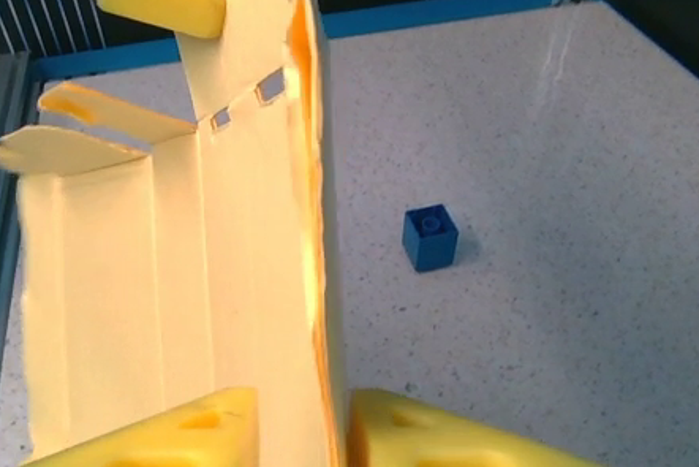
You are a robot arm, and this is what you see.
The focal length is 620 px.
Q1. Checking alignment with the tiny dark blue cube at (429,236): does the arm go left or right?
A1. right

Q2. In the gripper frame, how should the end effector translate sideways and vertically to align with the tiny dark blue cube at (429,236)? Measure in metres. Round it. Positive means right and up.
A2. (0.10, -0.17)

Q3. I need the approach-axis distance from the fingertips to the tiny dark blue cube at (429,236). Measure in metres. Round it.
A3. 0.33

